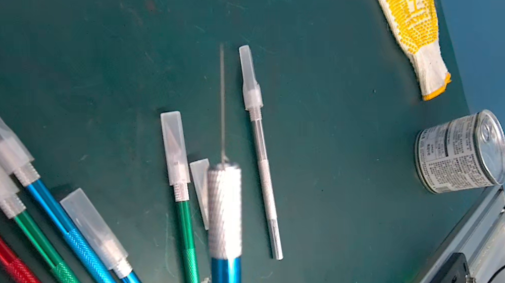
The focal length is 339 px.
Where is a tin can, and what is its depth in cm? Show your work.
Position in the image: (463, 154)
Endpoints: (455, 119), (467, 189)
Span in pixels = √((467 - 455)² + (189 - 119)²) = 71 px
Physical span ≈ 7.0 cm
Distance from the camera = focal length · physical span / span in pixels = 339 · 7.0 / 71 = 33.4 cm
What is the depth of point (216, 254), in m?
0.08
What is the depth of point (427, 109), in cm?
40.3
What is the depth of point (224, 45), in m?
0.23
